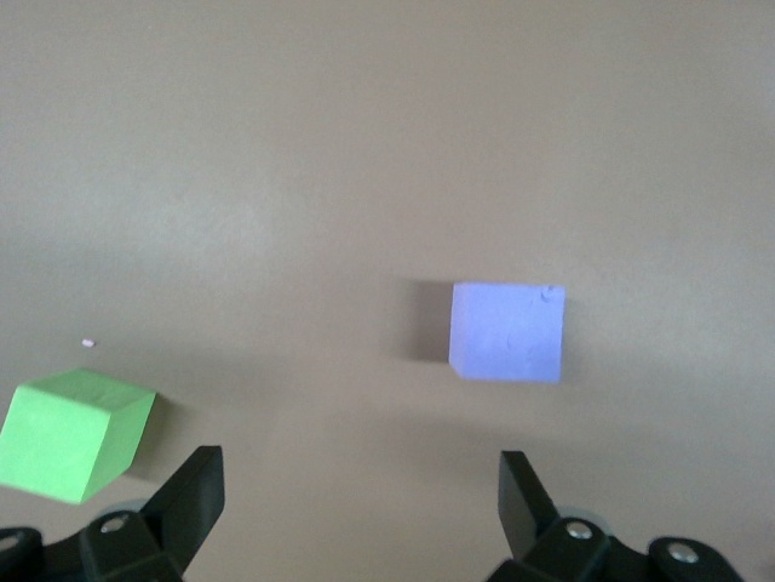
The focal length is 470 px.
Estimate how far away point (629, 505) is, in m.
0.36
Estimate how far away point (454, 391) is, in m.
0.35
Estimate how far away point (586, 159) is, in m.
0.35
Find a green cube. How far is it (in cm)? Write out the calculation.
Position in the image: (76, 432)
Endpoints: (52, 498), (91, 372)
Apparent size = √((91 - 52)² + (498 - 372)²) = 132 px
Actual size ≈ 8.5 cm
Depth = focal length × actual size / apparent size = 470 × 8.5 / 132 = 30.3 cm
